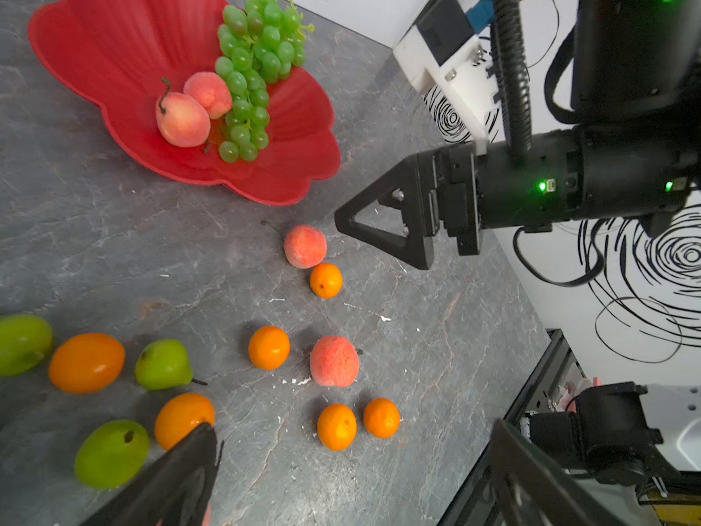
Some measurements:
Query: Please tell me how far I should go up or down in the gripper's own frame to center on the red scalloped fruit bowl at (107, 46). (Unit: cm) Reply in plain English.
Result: Roughly 13.1cm up.
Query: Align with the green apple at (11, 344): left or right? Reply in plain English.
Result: Left, as far as I can tell.
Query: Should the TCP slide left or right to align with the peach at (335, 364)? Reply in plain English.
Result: For the peach at (335, 364), it's left.
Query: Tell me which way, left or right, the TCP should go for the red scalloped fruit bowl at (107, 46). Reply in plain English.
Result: Easy: left.
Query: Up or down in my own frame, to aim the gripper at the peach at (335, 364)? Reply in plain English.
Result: For pointing at the peach at (335, 364), the required vertical shift in the gripper's frame is down.
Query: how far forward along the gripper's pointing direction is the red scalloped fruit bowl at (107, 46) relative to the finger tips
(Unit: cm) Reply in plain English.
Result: The red scalloped fruit bowl at (107, 46) is 24.2cm ahead.
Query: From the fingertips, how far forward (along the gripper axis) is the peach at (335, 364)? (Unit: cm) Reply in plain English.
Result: About 12.2cm, forward only.
